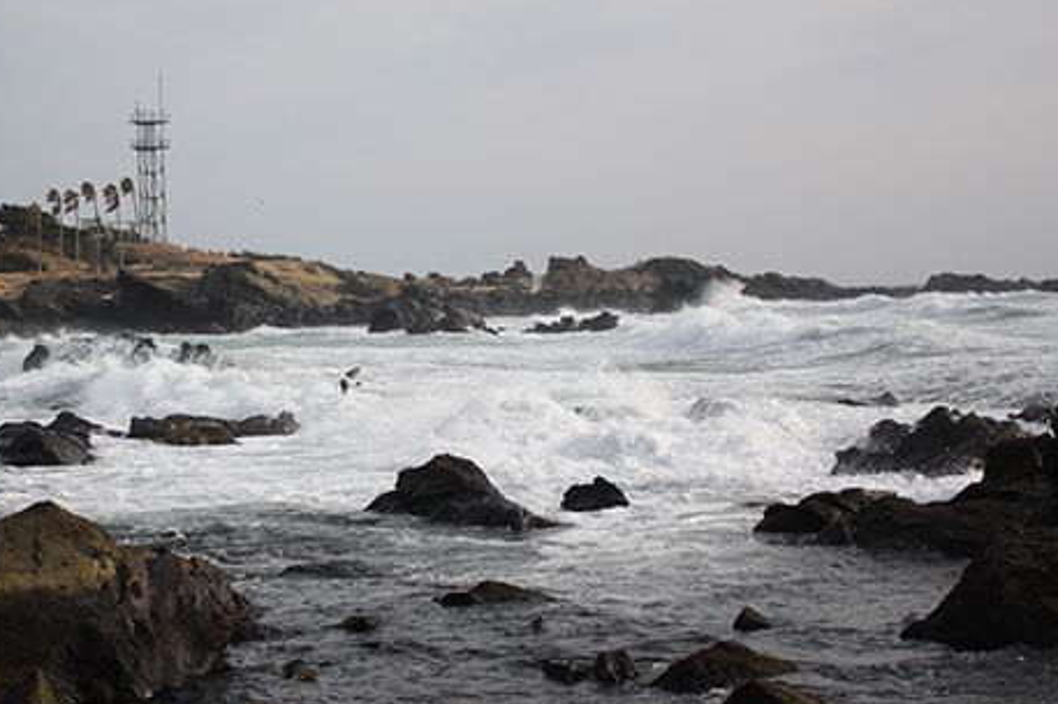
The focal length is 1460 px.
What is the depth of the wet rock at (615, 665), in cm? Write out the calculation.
Opposite edges: (591, 669), (638, 669)
Real size ≈ 33.8 cm
Apparent size = 638 − 591 = 47 px
Distance = focal length × real size ÷ apparent size = 1460 × 33.8 ÷ 47 = 1050.0 cm
